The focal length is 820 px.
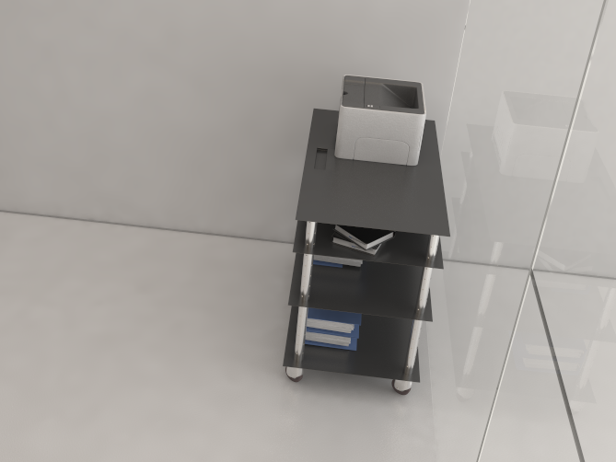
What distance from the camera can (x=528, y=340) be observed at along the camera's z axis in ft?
6.72

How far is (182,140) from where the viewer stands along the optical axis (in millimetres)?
4098

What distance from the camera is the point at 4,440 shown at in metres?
3.11

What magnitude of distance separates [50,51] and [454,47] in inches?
75.6

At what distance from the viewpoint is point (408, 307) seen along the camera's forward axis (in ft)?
10.7

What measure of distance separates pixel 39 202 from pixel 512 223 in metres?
2.87

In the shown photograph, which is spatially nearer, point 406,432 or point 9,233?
point 406,432

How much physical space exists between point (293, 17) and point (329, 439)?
1.86 meters

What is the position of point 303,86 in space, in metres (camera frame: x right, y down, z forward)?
(-0.02, -0.69, 3.89)

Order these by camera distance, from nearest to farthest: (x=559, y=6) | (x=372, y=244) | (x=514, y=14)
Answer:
(x=559, y=6) < (x=514, y=14) < (x=372, y=244)

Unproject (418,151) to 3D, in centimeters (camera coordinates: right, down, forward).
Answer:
(46, -33, 338)

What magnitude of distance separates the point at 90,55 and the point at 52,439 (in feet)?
5.94

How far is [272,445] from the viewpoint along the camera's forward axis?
321cm

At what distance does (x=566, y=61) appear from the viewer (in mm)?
1963

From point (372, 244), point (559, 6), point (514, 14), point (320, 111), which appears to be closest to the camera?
point (559, 6)

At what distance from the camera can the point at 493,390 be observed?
2.38m

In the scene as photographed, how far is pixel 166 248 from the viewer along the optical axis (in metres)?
4.25

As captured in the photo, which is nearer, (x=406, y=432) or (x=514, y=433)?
(x=514, y=433)

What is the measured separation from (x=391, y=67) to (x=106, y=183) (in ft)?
5.29

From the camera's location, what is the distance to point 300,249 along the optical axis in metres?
3.09

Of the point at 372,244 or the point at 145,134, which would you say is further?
the point at 145,134

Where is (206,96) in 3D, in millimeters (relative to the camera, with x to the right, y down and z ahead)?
(-495, -659, 3954)

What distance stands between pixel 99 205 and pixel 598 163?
3.18m
